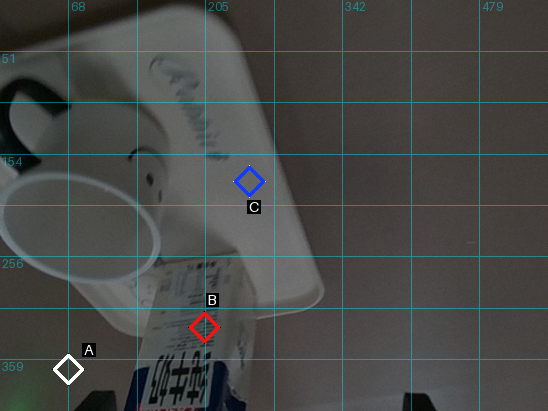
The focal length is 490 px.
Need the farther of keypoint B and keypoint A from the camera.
Keypoint A.

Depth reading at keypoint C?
Approx. 37.5 cm.

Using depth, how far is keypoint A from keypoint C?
Approx. 37.0 cm.

